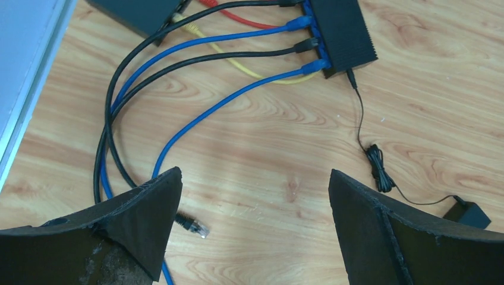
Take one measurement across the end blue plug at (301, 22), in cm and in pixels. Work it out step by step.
Real size ~ 3.1 cm
Edge pixels: (287, 27), (311, 19)
Apparent size = sqrt((311 - 287)**2 + (27 - 19)**2) = 25 px
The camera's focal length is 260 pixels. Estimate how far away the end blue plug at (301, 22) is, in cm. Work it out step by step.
Depth = focal length * real size / apparent size = 260 * 3.1 / 25 = 32.2 cm
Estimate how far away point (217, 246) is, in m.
0.307
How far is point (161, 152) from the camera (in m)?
0.306
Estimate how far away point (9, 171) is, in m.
0.286
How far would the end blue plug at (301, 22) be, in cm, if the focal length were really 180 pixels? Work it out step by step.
Depth = focal length * real size / apparent size = 180 * 3.1 / 25 = 22.3 cm
